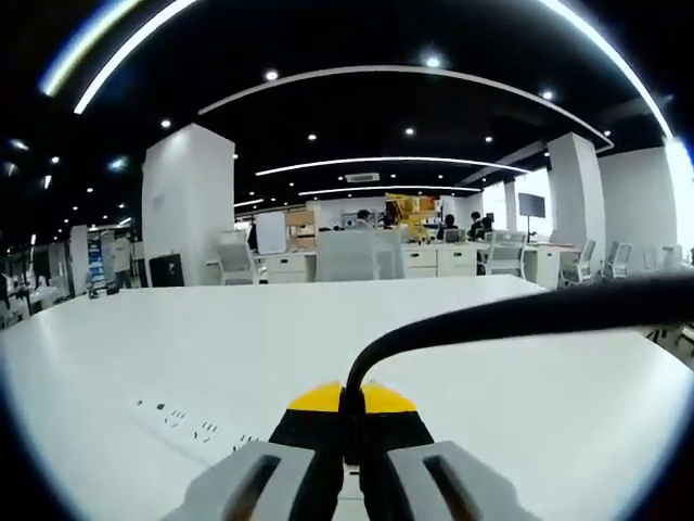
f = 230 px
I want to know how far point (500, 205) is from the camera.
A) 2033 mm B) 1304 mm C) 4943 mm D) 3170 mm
C)
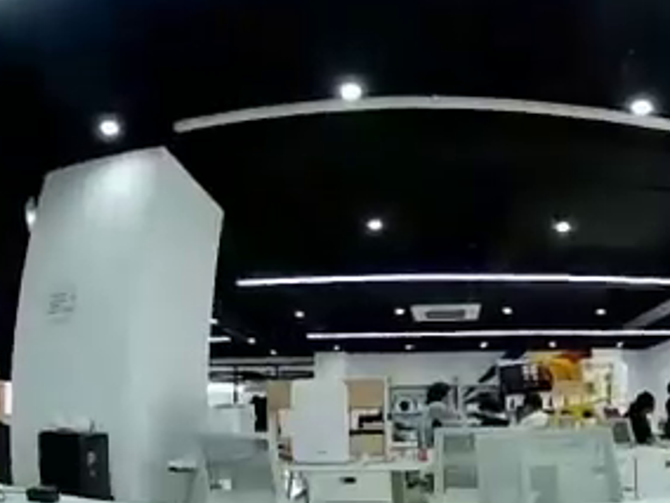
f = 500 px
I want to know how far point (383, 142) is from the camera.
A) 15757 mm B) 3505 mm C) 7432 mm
B)
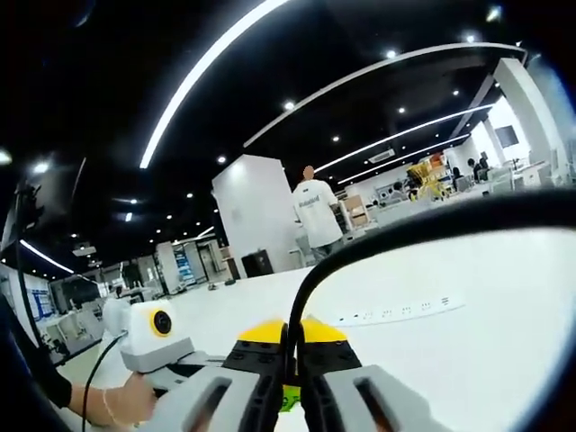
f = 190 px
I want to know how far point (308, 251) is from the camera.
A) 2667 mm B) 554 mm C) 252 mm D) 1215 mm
A)
